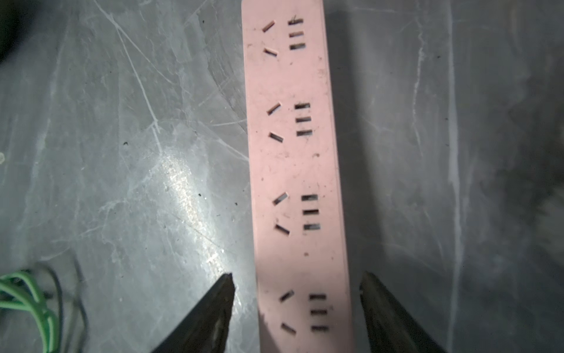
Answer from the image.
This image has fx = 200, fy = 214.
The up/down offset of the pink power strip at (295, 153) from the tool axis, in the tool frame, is 55 mm up.
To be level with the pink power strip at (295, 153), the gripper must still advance 21 mm.
